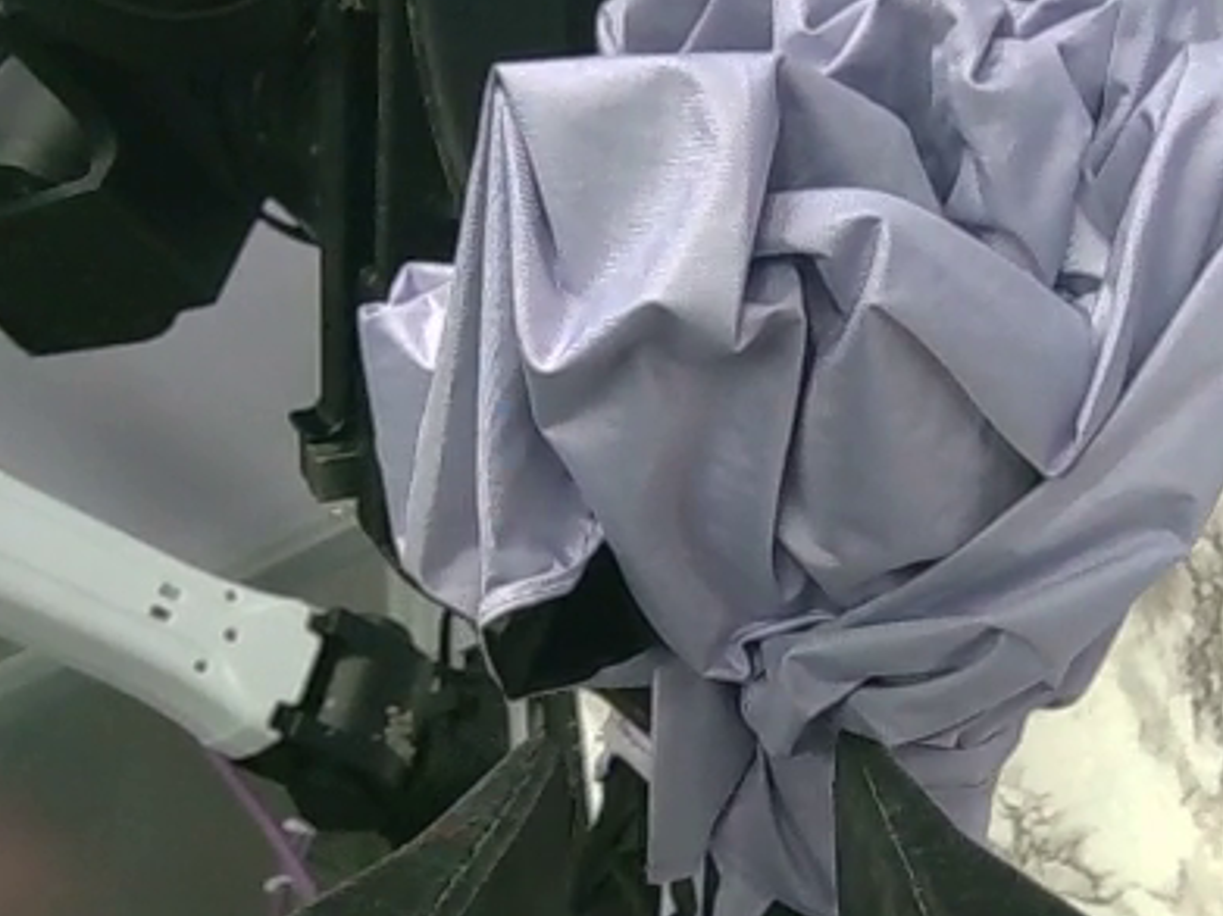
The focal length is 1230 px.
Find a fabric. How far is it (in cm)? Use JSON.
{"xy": [871, 295], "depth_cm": 10.1}
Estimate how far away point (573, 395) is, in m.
0.108
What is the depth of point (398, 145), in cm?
17.7
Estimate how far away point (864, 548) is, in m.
0.120
